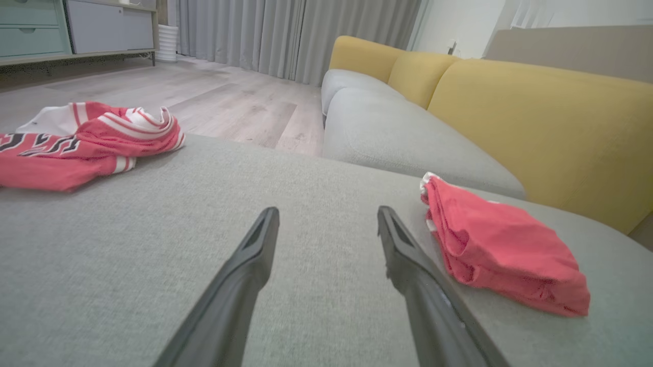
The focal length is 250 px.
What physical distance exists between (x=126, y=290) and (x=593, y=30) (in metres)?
1.628

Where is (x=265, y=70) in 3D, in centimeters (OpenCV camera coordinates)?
(-85.6, -173.7, 344.7)

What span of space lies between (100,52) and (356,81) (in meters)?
1.918

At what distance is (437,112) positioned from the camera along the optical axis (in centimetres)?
147.3

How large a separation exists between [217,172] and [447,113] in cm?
136.4

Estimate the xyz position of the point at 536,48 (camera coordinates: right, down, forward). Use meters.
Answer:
(1.074, -0.752, 1.222)

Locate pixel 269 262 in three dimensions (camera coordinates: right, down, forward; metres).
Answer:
(-0.020, 0.024, 0.088)

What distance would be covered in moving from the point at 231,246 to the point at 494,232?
253mm

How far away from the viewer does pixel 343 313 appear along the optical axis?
193mm

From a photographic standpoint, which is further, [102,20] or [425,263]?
[102,20]

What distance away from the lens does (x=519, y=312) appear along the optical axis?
0.227 meters

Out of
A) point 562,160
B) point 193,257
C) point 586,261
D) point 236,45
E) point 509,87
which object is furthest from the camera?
point 236,45

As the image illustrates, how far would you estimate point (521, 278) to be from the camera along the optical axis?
0.223 metres

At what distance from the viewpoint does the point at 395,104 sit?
120.4cm

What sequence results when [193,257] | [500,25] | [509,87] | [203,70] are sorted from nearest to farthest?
[193,257] → [509,87] → [500,25] → [203,70]

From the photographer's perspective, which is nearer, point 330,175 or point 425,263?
point 425,263

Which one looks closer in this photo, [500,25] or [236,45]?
[500,25]

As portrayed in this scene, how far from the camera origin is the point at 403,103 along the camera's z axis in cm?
133.1

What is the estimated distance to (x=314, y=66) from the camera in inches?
134.96

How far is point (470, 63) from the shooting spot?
129.6 cm

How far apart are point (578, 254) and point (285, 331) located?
0.424 metres

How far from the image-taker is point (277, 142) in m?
1.444

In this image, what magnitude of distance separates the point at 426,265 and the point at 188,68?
11.115ft
